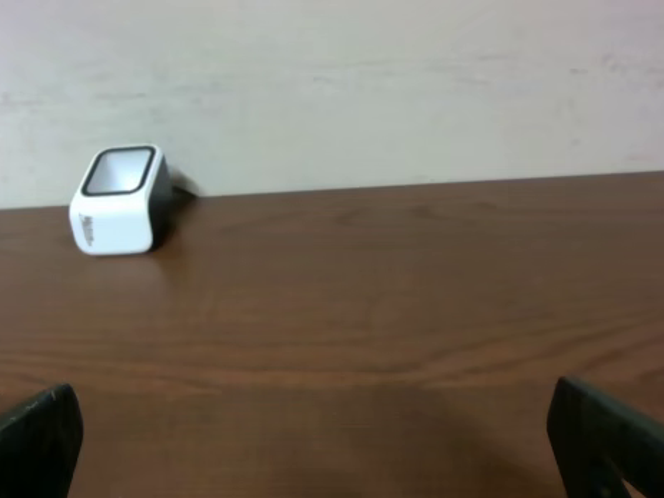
Compared with the jaws, the white barcode scanner @ (x=123, y=195) is off to the left.
